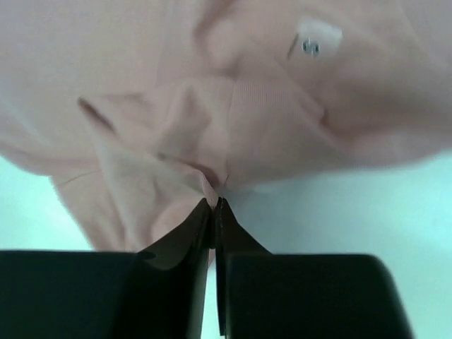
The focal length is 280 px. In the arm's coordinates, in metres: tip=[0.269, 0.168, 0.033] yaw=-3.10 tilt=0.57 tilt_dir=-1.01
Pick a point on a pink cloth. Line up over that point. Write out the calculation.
Pink cloth: at (212, 185)
Where the gripper would land: (224, 190)
Error right in the picture ≈ -0.008 m
Error up in the picture ≈ 0.003 m
Picture right, in the arm's axes = (cos(yaw), sin(yaw)) = (cos(-3.10), sin(-3.10)) = (-0.999, -0.042)
Picture up, in the arm's axes = (-sin(yaw), cos(yaw)) = (0.042, -0.999)
Move = error right × picture right + error up × picture up = -0.008 × (-0.999, -0.042) + 0.003 × (0.042, -0.999) = (0.008, -0.003) m
Goal = tip + move = (0.269, 0.168) + (0.008, -0.003) = (0.277, 0.165) m
Length of the move = √(0.008² + (-0.003)²) = 0.009 m
Lined up already (within 0.02 m)? 0.009 < 0.02, so yes
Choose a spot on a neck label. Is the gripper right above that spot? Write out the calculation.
Neck label: at (316, 35)
Where the gripper would land: (224, 190)
Error right in the picture ≈ 0.042 m
Error up in the picture ≈ 0.083 m
Picture right, in the arm's axes = (cos(yaw), sin(yaw)) = (cos(-3.10), sin(-3.10)) = (-0.999, -0.042)
Picture up, in the arm's axes = (-sin(yaw), cos(yaw)) = (0.042, -0.999)
Move = error right × picture right + error up × picture up = 0.042 × (-0.999, -0.042) + 0.083 × (0.042, -0.999) = (-0.038, -0.085) m
Goal = tip + move = (0.269, 0.168) + (-0.038, -0.085) = (0.231, 0.083) m
Length of the move = √((-0.038)² + (-0.085)²) = 0.093 m
Lined up (within 0.02 m)? 0.093 ≥ 0.02, so no
